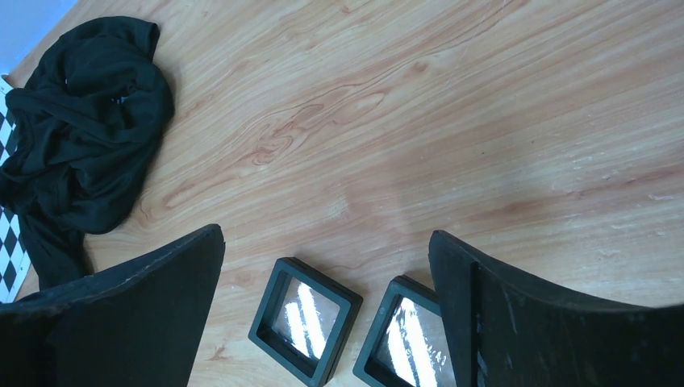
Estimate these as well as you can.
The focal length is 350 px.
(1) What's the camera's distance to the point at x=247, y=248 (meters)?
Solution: The estimated depth of the point at x=247, y=248 from the camera is 0.304 meters.
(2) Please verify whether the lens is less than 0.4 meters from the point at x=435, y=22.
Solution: yep
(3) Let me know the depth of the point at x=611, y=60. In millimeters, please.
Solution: The point at x=611, y=60 lies at roughly 189 millimeters from the camera.
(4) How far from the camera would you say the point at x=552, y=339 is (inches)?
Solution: From the viewpoint of this photo, the point at x=552, y=339 is 2.4 inches away.
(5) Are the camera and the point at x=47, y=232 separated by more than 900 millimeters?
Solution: nope
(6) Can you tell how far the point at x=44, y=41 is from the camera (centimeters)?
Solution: The point at x=44, y=41 has a depth from the camera of 53.2 centimeters.
